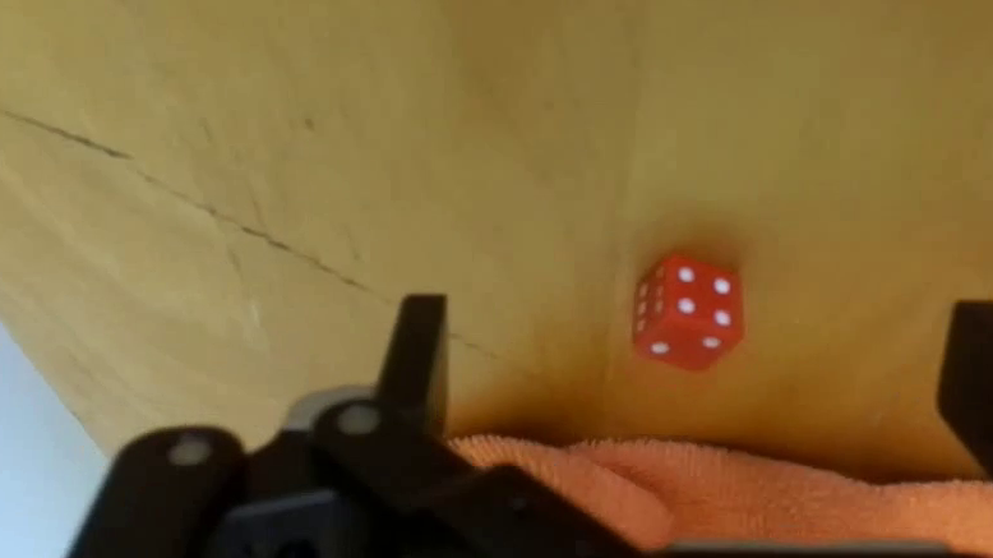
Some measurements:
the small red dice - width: 0.8 inches
